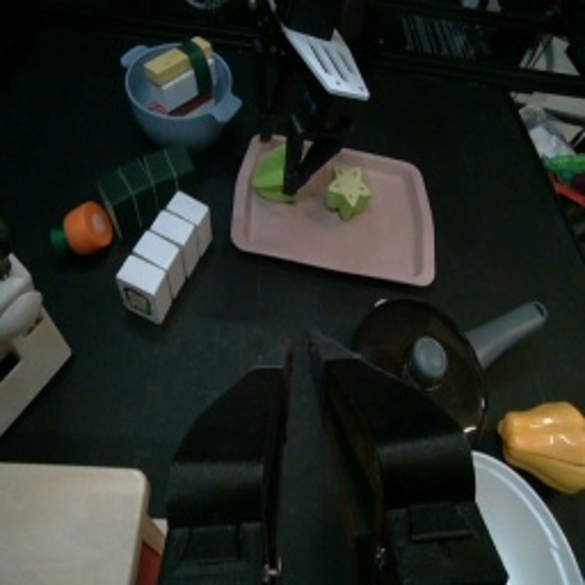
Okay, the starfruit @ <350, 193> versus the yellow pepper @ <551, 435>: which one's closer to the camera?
The yellow pepper.
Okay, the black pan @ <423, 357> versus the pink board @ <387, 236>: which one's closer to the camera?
The black pan.
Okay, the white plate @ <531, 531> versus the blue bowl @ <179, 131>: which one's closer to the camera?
The white plate.
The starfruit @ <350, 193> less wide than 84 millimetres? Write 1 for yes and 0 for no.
1
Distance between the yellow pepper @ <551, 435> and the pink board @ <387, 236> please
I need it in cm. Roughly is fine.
20 centimetres.
